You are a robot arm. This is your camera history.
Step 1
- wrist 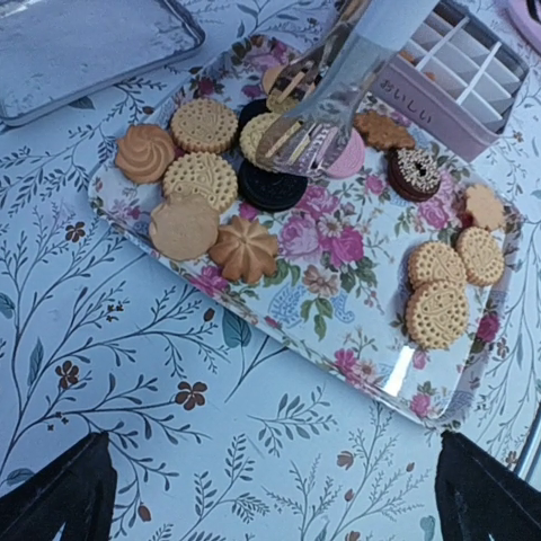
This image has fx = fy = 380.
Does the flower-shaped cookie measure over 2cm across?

Yes.

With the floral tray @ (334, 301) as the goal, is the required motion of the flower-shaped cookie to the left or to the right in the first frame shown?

Right.

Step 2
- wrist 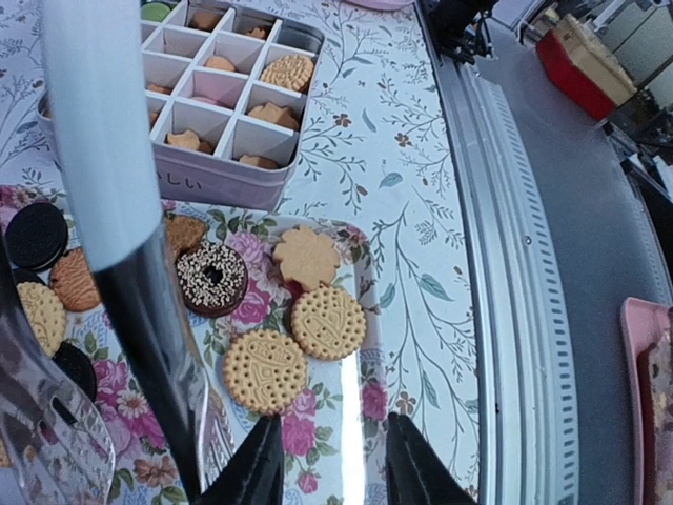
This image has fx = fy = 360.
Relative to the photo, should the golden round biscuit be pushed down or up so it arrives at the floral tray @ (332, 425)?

Down.

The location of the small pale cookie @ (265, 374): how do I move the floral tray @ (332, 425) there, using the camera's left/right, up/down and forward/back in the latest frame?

Left 3.8cm, then up 3.8cm, then back 1.0cm.

